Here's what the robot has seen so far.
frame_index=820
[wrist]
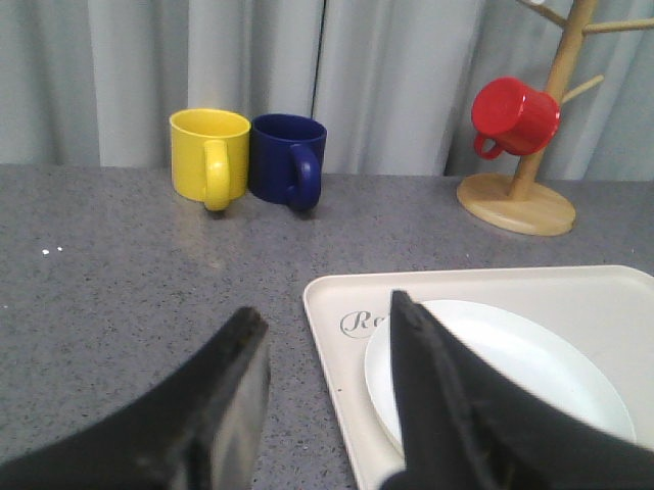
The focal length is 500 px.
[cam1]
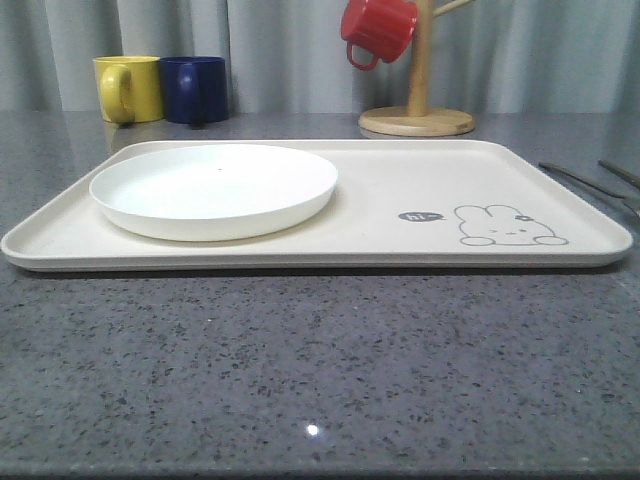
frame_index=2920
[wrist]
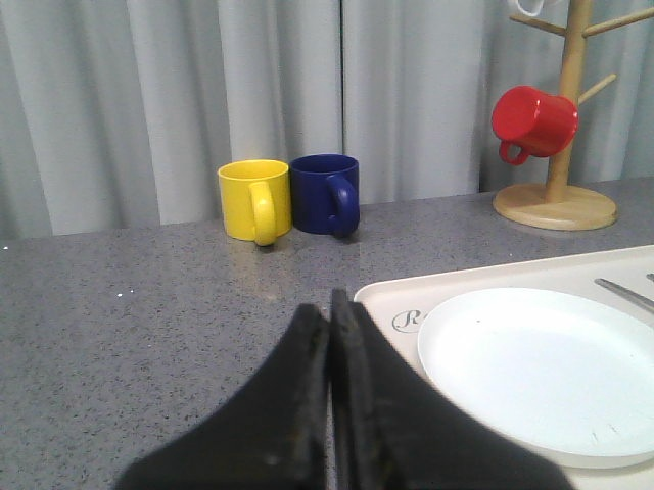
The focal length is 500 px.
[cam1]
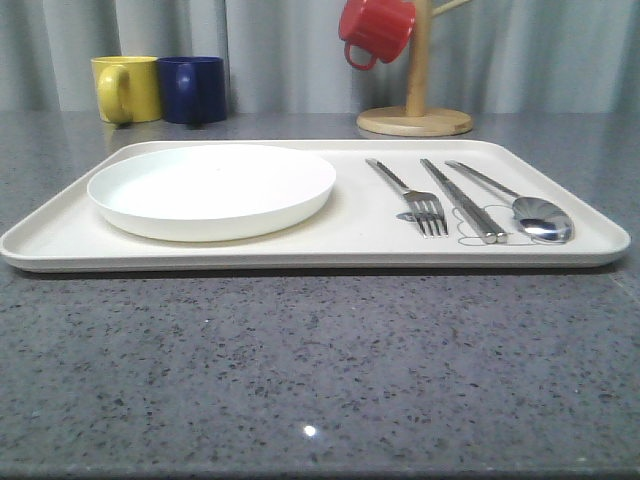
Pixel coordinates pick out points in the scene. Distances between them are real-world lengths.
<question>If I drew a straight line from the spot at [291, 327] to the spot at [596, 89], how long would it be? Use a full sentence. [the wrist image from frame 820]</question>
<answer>The spot at [291, 327] and the spot at [596, 89] sit about 22.2 in from each other.</answer>
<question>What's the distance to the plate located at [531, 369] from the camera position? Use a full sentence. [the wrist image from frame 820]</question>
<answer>Judging by eye, the plate located at [531, 369] is 15.7 in from the camera.</answer>
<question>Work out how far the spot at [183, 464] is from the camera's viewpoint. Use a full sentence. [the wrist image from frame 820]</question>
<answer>The distance between the lens and the spot at [183, 464] is 2.5 in.</answer>
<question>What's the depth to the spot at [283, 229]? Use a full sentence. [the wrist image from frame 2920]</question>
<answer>The spot at [283, 229] lies at roughly 24.8 in from the camera.</answer>
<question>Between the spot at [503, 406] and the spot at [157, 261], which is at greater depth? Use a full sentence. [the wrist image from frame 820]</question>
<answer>Between the spot at [503, 406] and the spot at [157, 261], the greater distance from the camera belongs to the spot at [157, 261].</answer>
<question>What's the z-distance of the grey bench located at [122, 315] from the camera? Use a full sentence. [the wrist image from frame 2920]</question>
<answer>In camera coordinates, the grey bench located at [122, 315] has a depth of 18.6 in.</answer>
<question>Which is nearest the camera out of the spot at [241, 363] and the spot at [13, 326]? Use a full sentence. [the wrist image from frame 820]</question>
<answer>Out of the spot at [241, 363] and the spot at [13, 326], closest to the camera is the spot at [241, 363].</answer>
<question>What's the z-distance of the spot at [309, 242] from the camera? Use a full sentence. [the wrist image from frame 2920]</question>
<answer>The camera is separated from the spot at [309, 242] by 24.0 in.</answer>
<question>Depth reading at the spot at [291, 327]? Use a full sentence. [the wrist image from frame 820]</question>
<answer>The distance between the lens and the spot at [291, 327] is 16.2 in.</answer>
